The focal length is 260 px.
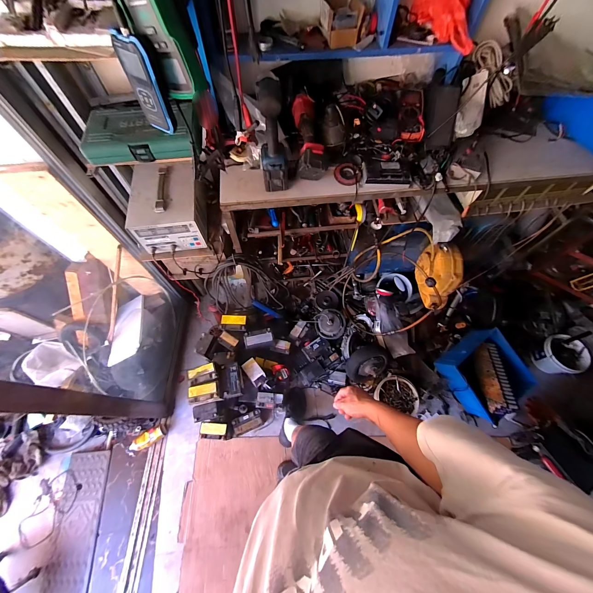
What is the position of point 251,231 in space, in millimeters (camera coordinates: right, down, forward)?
(-171, -244, 978)

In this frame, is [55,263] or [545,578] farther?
[55,263]

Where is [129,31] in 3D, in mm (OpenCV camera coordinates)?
(-275, -435, 426)

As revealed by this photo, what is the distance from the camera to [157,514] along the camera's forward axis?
1223 mm

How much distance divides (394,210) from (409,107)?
32.8 centimetres

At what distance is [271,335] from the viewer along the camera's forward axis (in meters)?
1.350

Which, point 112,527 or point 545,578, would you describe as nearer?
point 545,578

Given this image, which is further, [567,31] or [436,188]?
[567,31]

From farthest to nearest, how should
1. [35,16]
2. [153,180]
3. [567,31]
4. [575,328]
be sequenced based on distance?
[575,328], [567,31], [153,180], [35,16]

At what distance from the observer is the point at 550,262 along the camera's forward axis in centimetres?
142.4

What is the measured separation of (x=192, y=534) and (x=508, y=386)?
164.2 cm

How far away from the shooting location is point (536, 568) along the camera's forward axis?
0.169 m

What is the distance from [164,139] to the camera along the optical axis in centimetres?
65.4

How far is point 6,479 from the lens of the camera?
1320mm

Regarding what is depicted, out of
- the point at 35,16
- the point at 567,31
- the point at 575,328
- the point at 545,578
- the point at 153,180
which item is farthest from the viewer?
the point at 575,328

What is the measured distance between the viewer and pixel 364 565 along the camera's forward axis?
8.68 inches

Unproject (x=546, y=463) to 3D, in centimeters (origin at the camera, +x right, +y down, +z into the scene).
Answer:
(101.6, 67.9, 105.3)

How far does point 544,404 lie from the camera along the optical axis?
4.757ft

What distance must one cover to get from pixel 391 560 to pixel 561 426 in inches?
57.02

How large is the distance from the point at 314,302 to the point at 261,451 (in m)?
0.859

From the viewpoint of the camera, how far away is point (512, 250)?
4.703 ft

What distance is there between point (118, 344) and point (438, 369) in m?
1.682

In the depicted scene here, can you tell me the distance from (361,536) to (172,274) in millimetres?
1107
